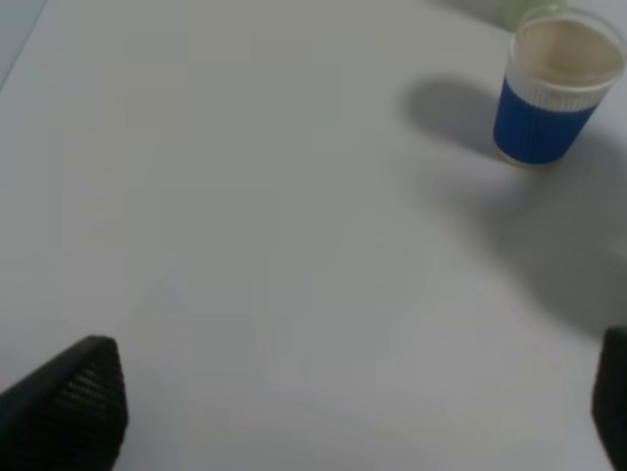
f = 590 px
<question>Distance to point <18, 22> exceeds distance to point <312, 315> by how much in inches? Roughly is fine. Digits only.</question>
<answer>8</answer>
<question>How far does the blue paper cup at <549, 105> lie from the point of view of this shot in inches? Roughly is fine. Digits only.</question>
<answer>17</answer>
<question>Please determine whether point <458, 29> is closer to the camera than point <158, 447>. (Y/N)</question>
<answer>N.</answer>
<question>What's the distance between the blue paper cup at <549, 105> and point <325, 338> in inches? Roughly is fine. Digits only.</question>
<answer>9</answer>
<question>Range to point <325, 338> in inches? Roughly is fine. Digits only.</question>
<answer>16</answer>
